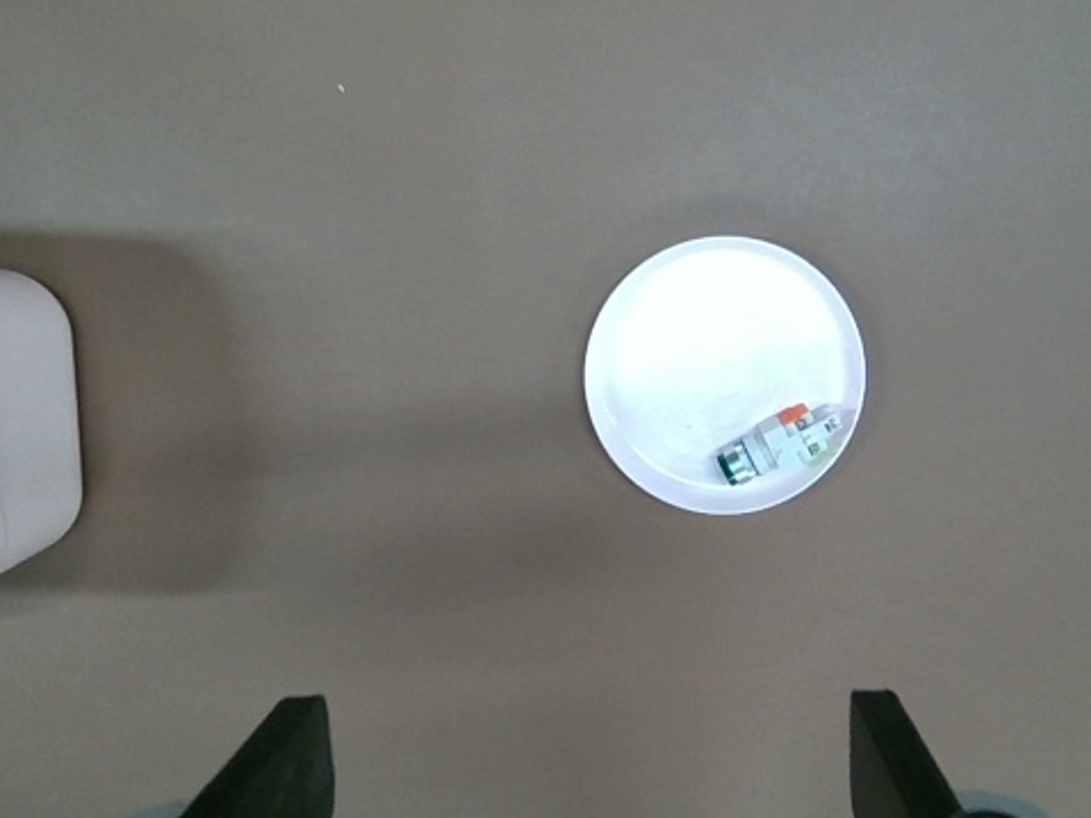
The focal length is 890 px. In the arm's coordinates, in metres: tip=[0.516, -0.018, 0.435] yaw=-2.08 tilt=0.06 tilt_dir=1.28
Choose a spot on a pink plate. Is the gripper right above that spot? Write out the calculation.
Pink plate: at (668, 388)
Going straight down, the gripper lands at: (666, 396)
Offset right in the image: about 0.001 m
Offset up in the image: about 0.005 m
Image right, in the arm's axes = (cos(yaw), sin(yaw)) = (cos(-2.08), sin(-2.08)) = (-0.487, -0.873)
Image up, in the arm's axes = (-sin(yaw), cos(yaw)) = (0.873, -0.487)
Move = offset right * image right + offset up * image up = 0.001 * (-0.487, -0.873) + 0.005 * (0.873, -0.487) = (0.004, -0.003) m
Target = tip + move = (0.516, -0.018) + (0.004, -0.003) = (0.520, -0.021) m
Length of the move = sqrt(0.004^2 + (-0.003)^2) = 0.005 m
Lined up (within 0.02 m)? 0.005 < 0.02, so yes
